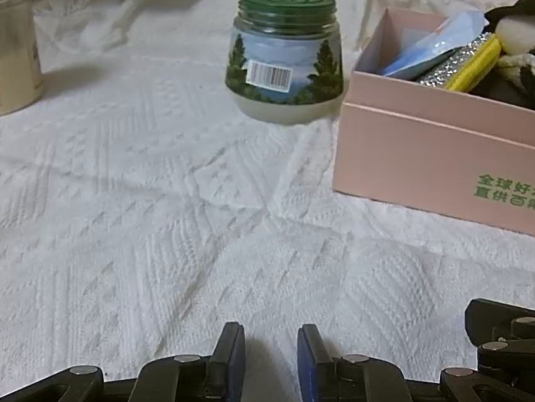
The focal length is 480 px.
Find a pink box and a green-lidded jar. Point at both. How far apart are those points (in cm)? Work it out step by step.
Pink box: at (427, 148), depth: about 21.5 cm
Green-lidded jar: at (283, 73), depth: about 28.5 cm
Difference in the image plane: about 8.8 cm
Depth difference = 28.5 - 21.5 = 7.0 cm
Total distance = sqrt(difference in the image plane^2 + depth difference^2) = sqrt(8.8^2 + 7.0^2) = 11.2 cm
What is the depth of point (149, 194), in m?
0.23
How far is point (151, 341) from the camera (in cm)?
15.8
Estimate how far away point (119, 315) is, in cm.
16.7
